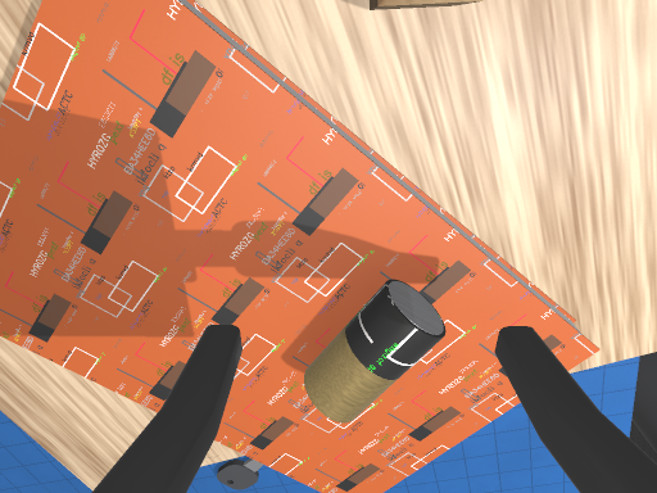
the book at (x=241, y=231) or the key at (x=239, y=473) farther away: key
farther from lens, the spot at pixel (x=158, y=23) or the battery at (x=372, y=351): battery at (x=372, y=351)
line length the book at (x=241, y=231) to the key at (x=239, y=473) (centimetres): 16.4
